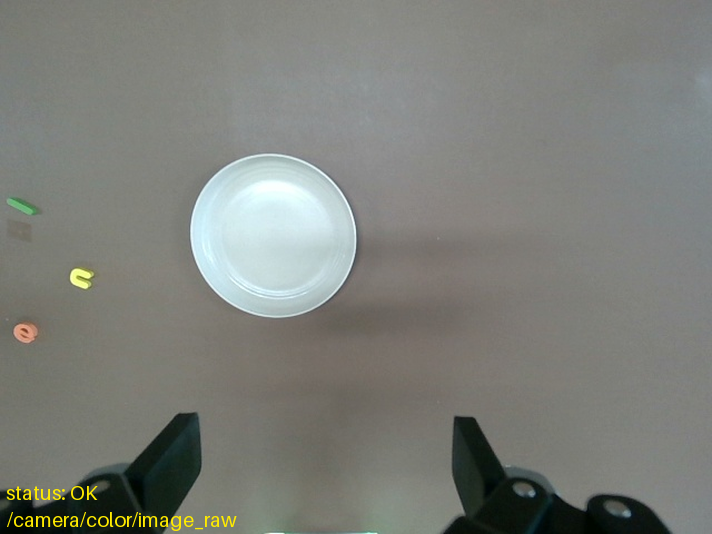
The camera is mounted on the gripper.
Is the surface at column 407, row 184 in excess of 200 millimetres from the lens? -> yes
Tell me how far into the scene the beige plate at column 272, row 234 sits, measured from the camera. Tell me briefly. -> Somewhere near 535 millimetres.
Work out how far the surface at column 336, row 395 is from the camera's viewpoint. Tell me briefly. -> That's 589 millimetres.
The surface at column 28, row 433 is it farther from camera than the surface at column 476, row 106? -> yes
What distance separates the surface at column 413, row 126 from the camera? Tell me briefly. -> Somewhere near 510 millimetres.
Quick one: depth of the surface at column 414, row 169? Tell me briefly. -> Looks like 521 millimetres.
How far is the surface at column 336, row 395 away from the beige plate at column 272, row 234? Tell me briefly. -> 236 millimetres
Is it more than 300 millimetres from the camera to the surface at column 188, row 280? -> yes
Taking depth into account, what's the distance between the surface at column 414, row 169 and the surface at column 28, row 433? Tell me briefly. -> ~646 millimetres
